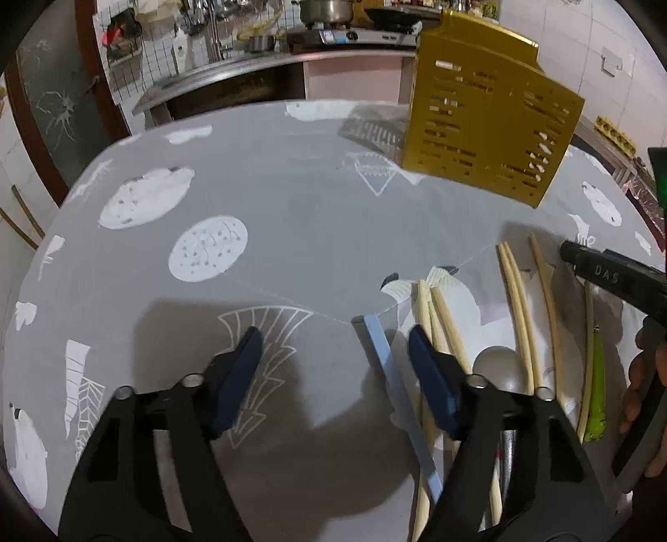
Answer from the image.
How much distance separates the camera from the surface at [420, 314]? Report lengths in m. 0.137 m
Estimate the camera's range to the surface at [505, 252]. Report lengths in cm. 15.9 cm
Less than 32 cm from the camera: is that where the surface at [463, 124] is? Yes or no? yes
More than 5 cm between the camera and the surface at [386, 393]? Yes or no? yes
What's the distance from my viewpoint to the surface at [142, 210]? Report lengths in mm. 191 mm
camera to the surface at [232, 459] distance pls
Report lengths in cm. 9.0 cm
